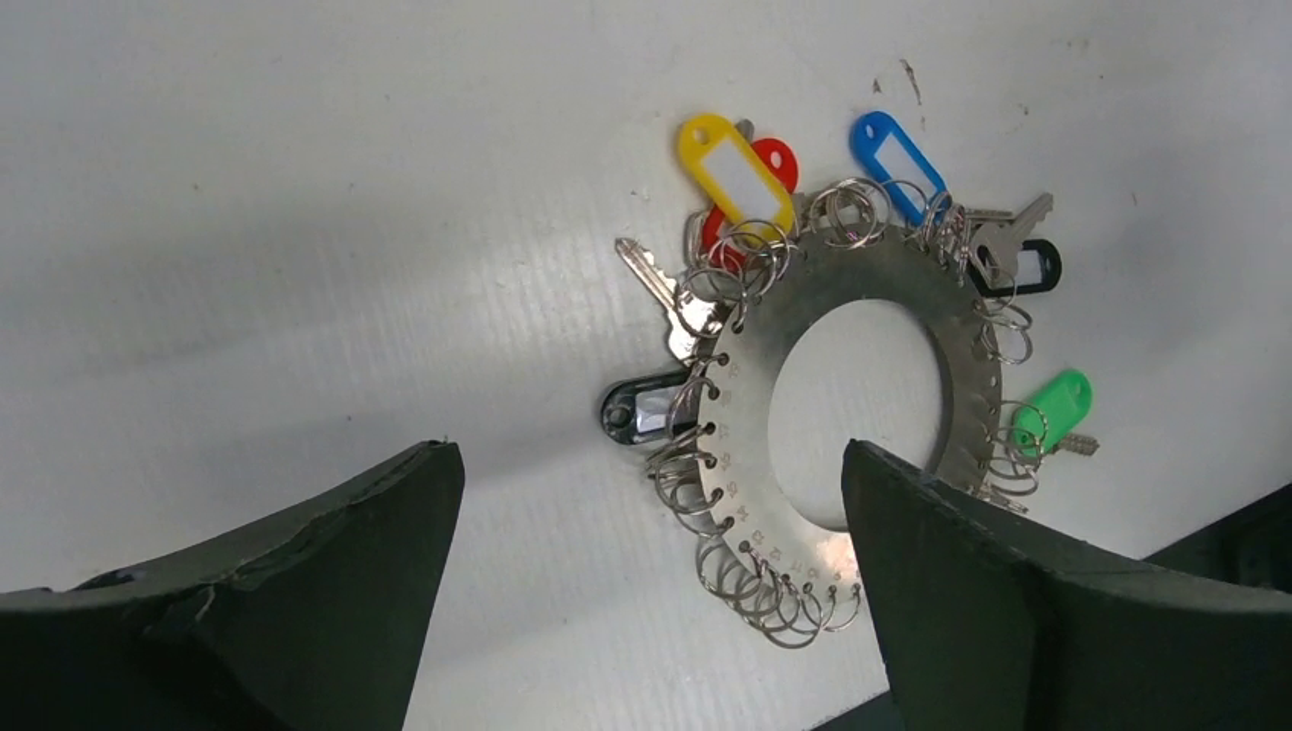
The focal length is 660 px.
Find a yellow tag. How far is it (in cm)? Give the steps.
Position in the image: (724, 166)
Edge pixels: (688, 120), (771, 222)
Size in pixels = sqrt((771 - 688)**2 + (222 - 120)**2) = 132 px
Actual size ~ 4.4 cm
Depth = focal length * actual size / size in pixels = 660 * 4.4 / 132 = 22.0 cm
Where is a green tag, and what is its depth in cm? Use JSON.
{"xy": [1065, 396], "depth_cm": 28.3}
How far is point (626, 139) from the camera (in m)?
0.218
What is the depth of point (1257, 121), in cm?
31.3
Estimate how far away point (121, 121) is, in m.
0.174
